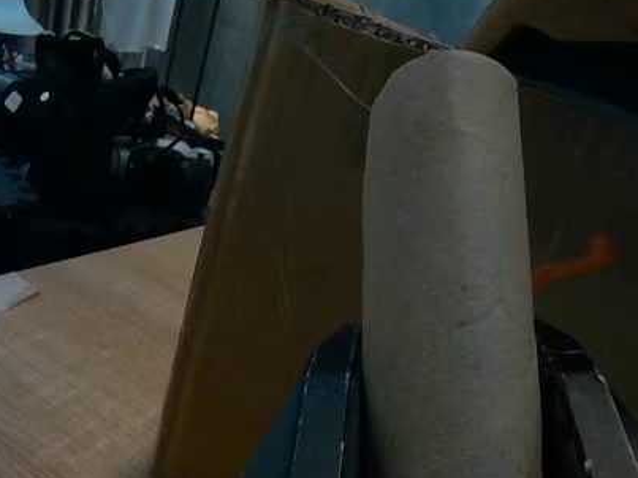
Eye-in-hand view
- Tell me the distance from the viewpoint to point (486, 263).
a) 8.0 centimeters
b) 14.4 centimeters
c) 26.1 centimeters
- a)
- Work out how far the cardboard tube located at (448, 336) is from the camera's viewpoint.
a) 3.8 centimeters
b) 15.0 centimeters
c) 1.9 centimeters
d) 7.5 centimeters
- d)
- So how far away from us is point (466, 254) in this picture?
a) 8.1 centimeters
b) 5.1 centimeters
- a)
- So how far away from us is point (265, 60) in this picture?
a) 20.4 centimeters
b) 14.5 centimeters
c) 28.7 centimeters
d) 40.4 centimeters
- a)
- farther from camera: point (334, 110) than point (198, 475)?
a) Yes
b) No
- b)
